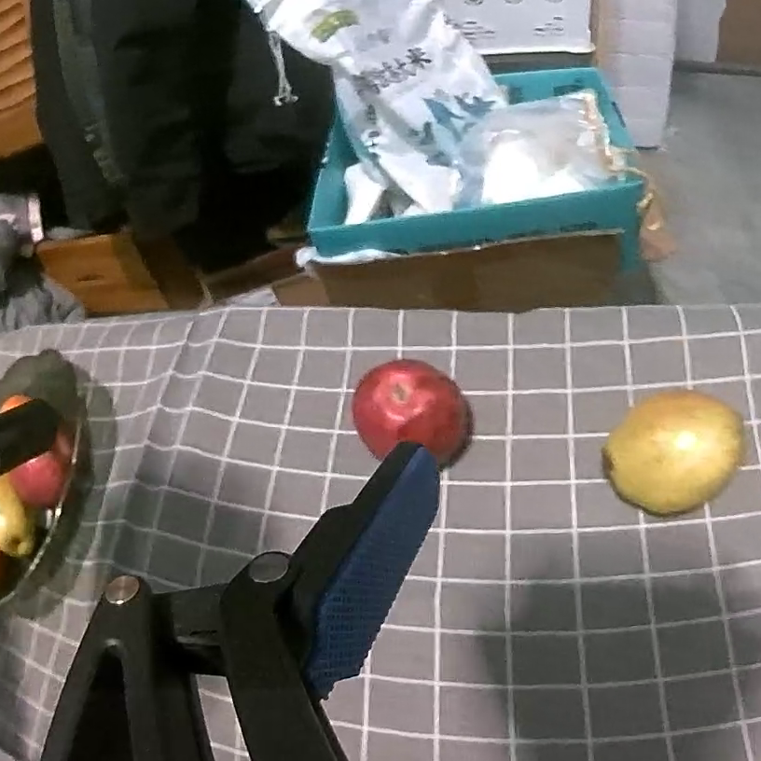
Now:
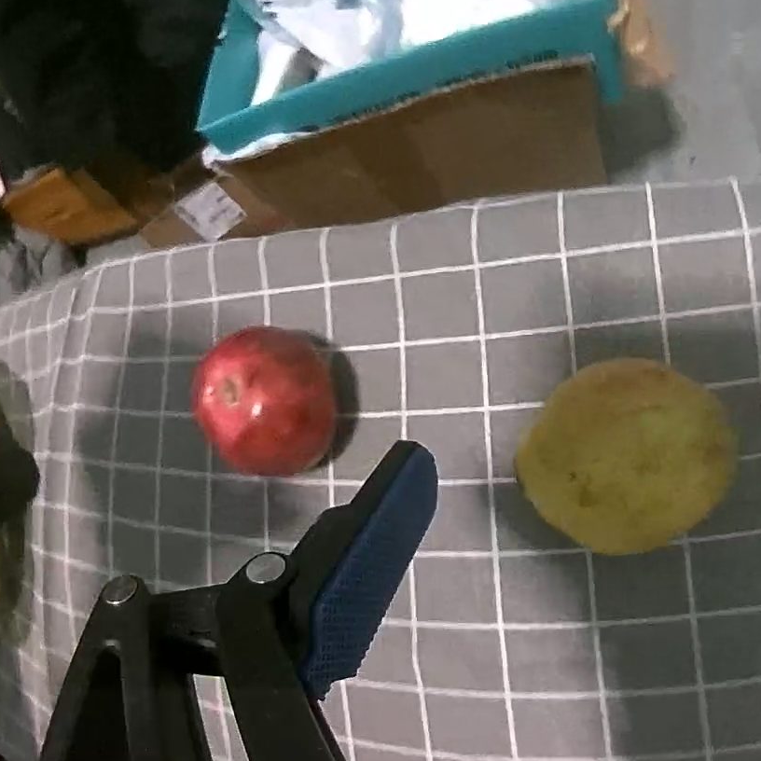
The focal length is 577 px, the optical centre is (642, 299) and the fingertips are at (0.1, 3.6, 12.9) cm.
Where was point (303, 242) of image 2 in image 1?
[437, 318]
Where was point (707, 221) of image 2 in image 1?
[717, 327]
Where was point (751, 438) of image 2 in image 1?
[747, 458]
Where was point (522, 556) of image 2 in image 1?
[594, 531]
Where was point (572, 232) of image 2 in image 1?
[632, 329]
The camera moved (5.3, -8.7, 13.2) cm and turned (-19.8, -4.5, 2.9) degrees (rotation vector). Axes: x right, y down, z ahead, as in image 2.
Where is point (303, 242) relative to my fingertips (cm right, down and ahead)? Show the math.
In image 1: (437, 318)
Lens distortion: too large to triangulate
Depth by eye ~ 25.5 cm
Right of the camera ~ -17.2 cm
Down from the camera ~ -2.9 cm
Offset = (right, down, depth) - fingertips = (-17.2, -2.9, 25.5) - (0.1, 3.6, 12.9) = (-17.3, -6.5, 12.6) cm
Is that point where the fingertips would close? no
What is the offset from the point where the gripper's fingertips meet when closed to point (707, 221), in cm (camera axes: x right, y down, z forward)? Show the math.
In image 1: (717, 327)
Lens distortion: small
Corrected for the turn = (717, 327) rotated by (19.8, 4.5, -2.9) degrees = (765, 116)
Shift in y = 116 - 221 = -105 px
Pixels from centre = 116 - 299 = -183 px
Depth = (focal length * move down - pixels from centre * move ahead) / shift = (577 * (-8.7) - (-183) * 13.2) / (-105) = (-5019.9 - (-2415.6)) / (-105) = -2604.3 / (-105) = 24.8 cm
Right of the camera = (x - centre x) * depth / focal length = (707 - 642) * 24.8 / 577 = 2.8 cm
Down from the camera = (y - centre y) * depth / focal length = (221 - 299) * 24.8 / 577 = -3.4 cm
Offset = (right, down, depth) - fingertips = (2.8, -3.4, 24.8) - (0.1, 3.6, 12.9) = (2.7, -7.0, 11.9) cm
Is that point where the fingertips would close? no
